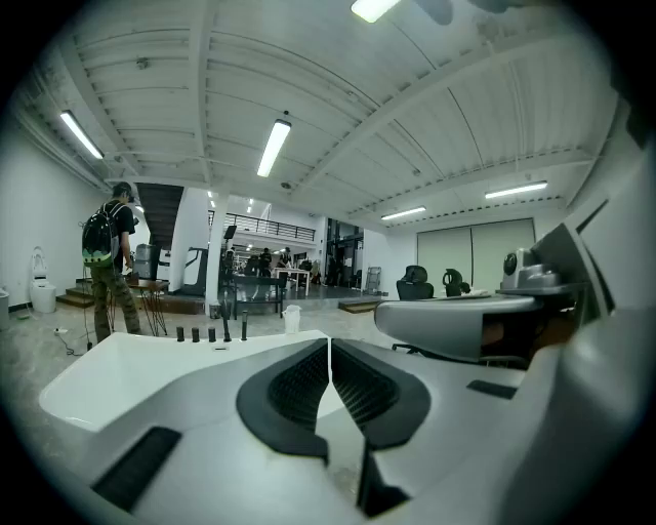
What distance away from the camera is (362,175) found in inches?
104.88

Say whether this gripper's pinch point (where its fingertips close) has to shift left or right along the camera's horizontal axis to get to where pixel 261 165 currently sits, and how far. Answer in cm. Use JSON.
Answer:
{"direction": "left", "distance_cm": 97.2}

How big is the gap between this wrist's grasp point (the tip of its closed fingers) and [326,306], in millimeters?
4308

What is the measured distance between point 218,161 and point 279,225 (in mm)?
4349

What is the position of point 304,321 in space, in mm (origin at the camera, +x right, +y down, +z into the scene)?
(-448, 1246, 3150)

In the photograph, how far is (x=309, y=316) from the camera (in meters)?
3.496

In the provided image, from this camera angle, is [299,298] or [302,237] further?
[302,237]

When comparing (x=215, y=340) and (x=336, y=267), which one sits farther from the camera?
(x=336, y=267)

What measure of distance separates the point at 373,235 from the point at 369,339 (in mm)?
4526

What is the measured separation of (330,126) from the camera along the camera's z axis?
63.64 inches

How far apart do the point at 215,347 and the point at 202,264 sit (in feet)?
9.885

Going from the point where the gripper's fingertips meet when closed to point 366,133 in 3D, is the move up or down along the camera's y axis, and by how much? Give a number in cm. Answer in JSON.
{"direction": "up", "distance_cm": 162.1}

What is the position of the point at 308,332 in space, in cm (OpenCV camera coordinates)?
(-14.0, 54.4, 113.8)

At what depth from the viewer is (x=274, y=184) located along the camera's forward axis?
3.112m

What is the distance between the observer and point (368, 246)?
621.2cm

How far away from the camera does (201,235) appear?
3.915m

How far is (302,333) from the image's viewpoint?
1.104 m

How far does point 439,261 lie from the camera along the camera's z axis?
166.17 inches

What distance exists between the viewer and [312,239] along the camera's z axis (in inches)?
264.08

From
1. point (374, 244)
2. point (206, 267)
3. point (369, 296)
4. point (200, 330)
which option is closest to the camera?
point (200, 330)

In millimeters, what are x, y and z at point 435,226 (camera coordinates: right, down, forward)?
(3441, -1161, 4247)

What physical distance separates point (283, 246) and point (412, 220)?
5.016 meters

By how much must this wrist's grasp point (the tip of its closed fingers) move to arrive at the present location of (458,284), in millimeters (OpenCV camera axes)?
(1129, 134, 977)

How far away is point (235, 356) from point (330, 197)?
144.73 inches

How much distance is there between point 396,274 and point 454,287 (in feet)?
14.279

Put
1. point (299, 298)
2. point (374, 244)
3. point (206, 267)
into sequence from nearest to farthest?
point (206, 267)
point (299, 298)
point (374, 244)

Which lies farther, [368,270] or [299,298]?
[368,270]
